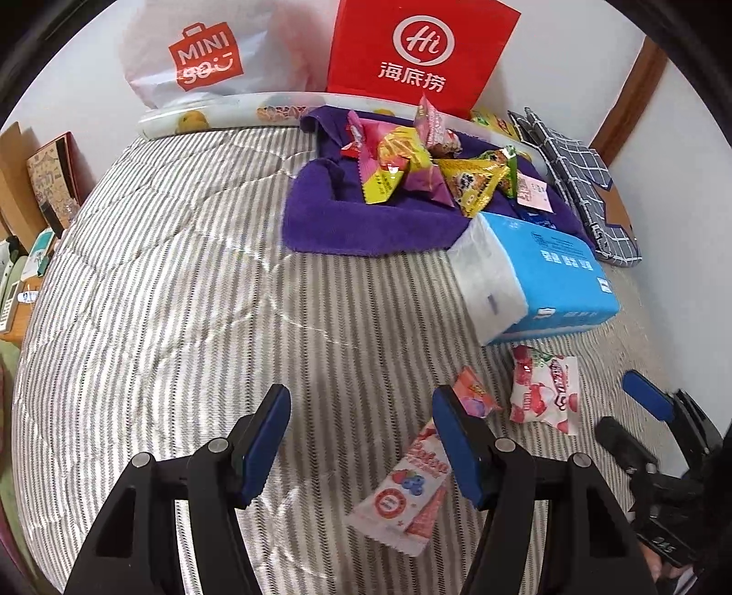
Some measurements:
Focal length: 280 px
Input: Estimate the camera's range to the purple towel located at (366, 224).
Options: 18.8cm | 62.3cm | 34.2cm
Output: 18.8cm
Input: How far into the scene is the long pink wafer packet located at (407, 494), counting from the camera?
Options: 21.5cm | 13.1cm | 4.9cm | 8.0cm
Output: 13.1cm
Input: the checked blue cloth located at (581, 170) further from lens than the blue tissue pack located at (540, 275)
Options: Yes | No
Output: Yes
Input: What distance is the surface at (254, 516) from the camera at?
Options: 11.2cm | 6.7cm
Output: 11.2cm
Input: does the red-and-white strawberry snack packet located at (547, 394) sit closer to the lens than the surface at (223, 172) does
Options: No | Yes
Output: Yes
